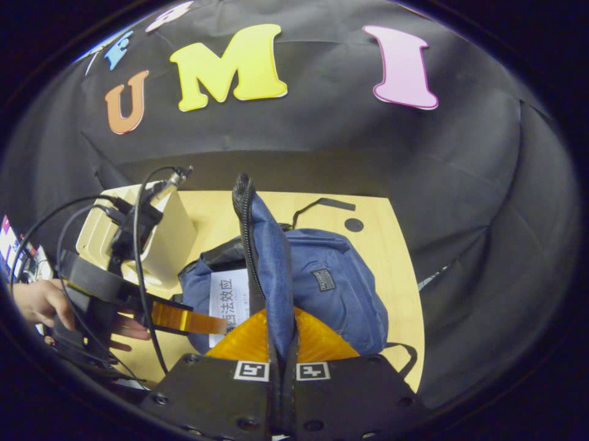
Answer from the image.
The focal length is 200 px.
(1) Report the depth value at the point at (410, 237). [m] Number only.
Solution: 0.710
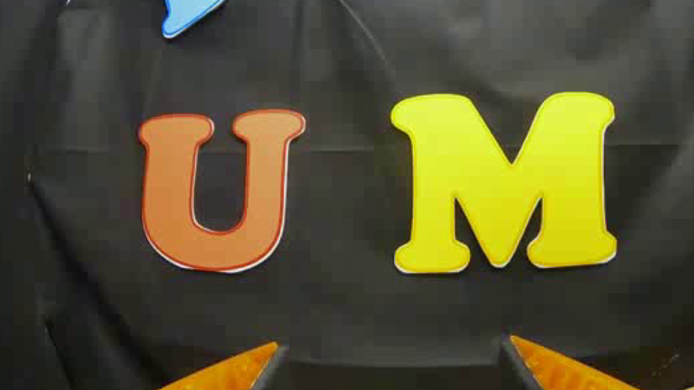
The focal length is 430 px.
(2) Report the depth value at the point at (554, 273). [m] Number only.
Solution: 0.531
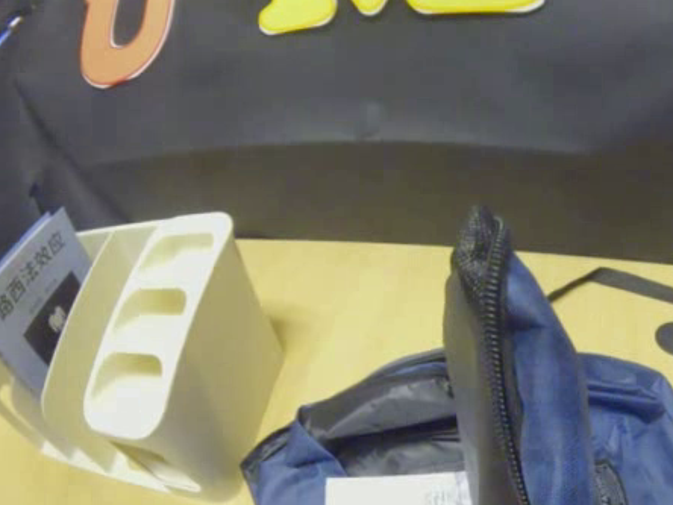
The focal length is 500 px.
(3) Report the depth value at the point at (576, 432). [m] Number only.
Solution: 0.103
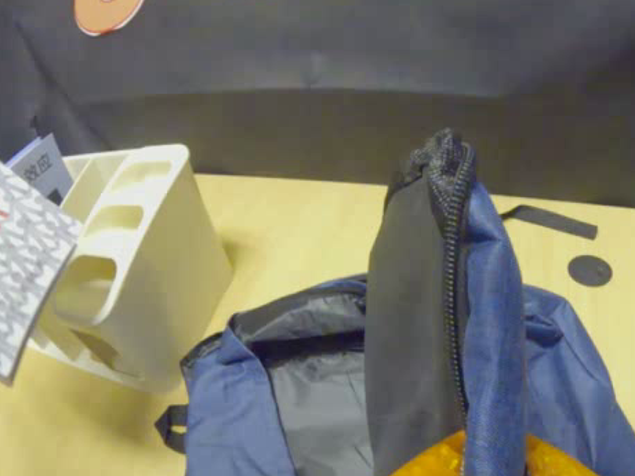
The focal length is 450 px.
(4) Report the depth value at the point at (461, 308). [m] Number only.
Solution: 0.121
